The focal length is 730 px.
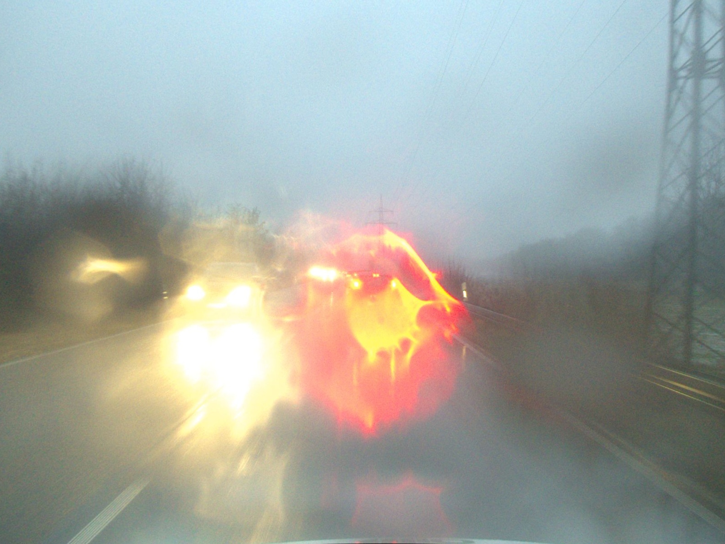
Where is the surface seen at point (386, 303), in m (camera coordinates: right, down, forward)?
(0.72, 0.88, 21.58)

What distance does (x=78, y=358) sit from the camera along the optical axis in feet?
39.9

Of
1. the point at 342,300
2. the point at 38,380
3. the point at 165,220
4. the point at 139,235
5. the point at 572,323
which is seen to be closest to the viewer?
the point at 38,380

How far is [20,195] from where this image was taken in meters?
27.4

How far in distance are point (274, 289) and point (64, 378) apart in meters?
13.2

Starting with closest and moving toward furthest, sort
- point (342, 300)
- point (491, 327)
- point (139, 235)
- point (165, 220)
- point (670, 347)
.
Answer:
1. point (670, 347)
2. point (491, 327)
3. point (342, 300)
4. point (139, 235)
5. point (165, 220)

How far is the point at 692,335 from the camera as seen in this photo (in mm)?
8797

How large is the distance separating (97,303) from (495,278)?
17018 mm

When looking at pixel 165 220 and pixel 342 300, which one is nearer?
pixel 342 300

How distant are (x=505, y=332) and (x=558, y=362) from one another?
17.2ft

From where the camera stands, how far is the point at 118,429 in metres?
7.11

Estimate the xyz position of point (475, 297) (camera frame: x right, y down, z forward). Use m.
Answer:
(3.45, 0.74, 22.23)

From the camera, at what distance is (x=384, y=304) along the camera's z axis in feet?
70.7

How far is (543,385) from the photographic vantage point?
10.1m

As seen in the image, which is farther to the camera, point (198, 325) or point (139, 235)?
point (139, 235)

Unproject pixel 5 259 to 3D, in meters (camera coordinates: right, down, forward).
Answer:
(-10.55, -0.35, 21.86)

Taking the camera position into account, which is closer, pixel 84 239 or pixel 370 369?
pixel 370 369

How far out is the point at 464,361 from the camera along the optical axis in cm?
2224

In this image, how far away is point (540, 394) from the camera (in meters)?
9.32

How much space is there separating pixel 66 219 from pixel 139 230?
7.26 m

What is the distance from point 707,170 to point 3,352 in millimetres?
20483

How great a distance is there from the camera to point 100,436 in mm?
6739

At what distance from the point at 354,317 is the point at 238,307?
3836mm
